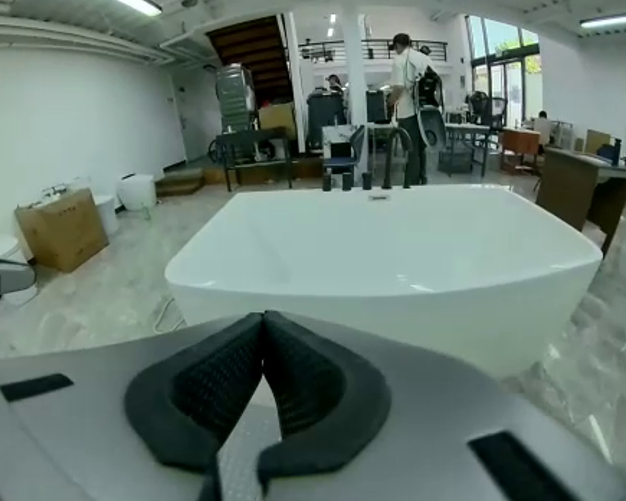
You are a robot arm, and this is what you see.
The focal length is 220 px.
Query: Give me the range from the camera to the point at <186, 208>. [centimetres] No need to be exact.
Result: I'd estimate 248 centimetres.
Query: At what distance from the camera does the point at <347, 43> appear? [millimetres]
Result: 2174 millimetres.
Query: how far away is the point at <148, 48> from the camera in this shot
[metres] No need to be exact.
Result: Approximately 1.79 metres.
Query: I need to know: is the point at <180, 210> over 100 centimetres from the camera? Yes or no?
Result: yes
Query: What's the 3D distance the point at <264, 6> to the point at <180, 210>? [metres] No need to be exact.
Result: roughly 3.16 metres
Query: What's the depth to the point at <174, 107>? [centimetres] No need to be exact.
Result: 325 centimetres from the camera.
